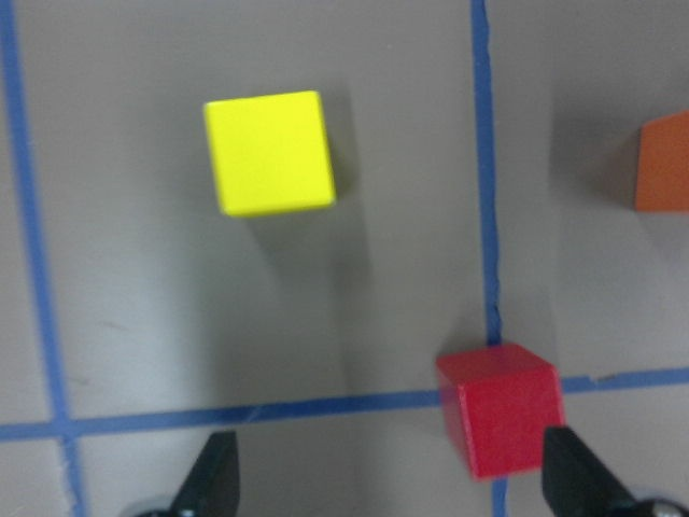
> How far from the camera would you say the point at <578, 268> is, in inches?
approx. 11.0 inches
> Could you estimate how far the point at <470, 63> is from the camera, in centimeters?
approx. 26.5 centimeters
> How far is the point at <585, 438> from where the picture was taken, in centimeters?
approx. 28.9 centimeters
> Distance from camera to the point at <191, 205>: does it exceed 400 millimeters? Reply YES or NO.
NO
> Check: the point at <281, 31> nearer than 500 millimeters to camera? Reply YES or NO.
YES
